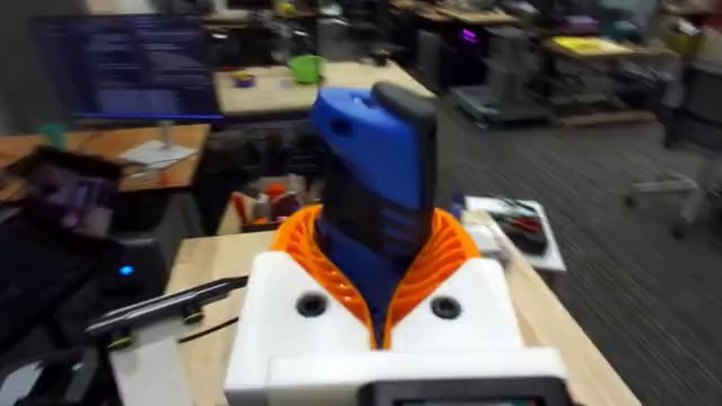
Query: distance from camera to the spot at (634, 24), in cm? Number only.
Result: 384.8
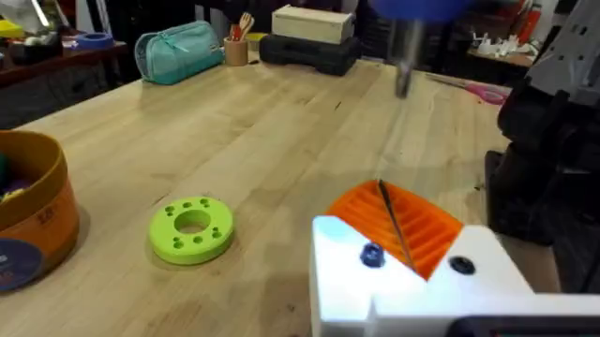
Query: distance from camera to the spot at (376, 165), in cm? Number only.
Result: 51.7
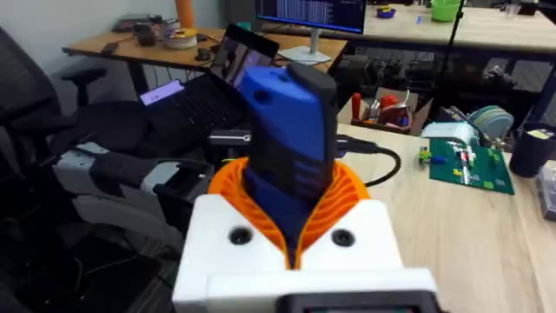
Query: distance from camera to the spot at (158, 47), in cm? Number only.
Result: 180.1
